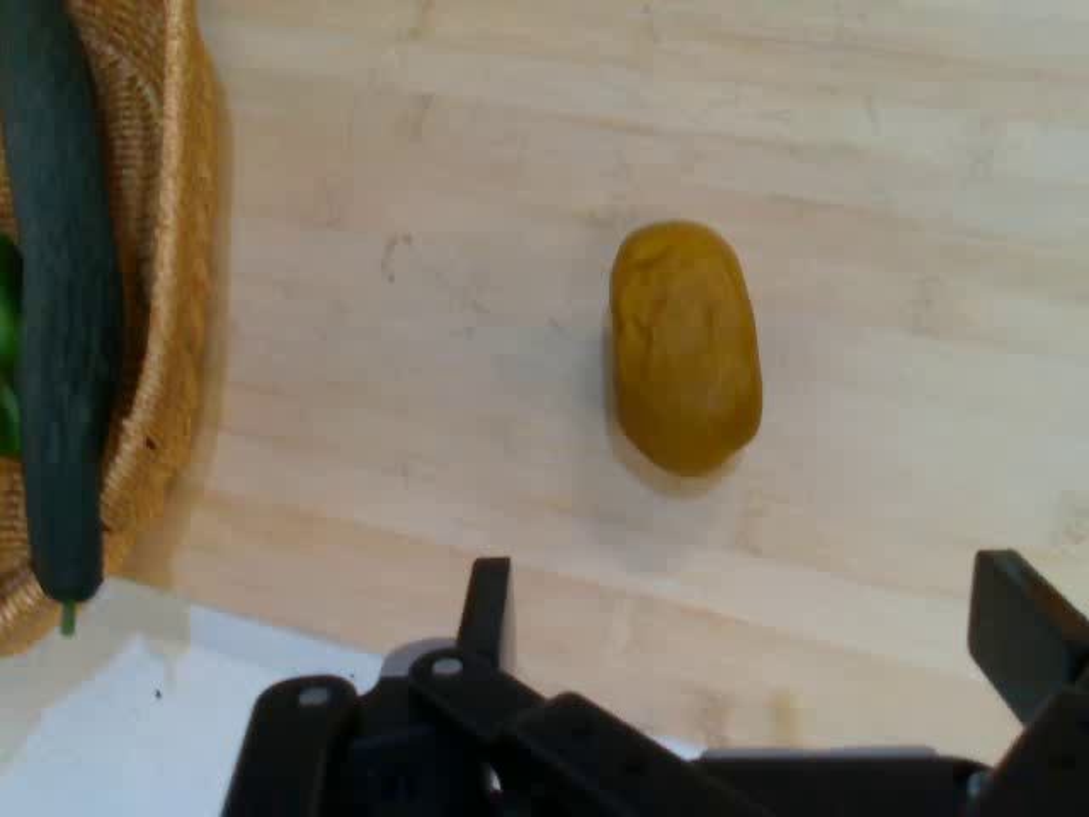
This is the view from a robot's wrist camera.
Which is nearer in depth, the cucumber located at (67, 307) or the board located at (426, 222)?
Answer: the cucumber
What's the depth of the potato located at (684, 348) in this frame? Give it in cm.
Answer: 35.1 centimeters
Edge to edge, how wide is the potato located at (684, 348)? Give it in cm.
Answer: 5.1 centimeters
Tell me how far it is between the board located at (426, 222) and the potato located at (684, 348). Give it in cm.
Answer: 15.9 centimeters
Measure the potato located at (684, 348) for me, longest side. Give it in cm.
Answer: 9.3 centimeters
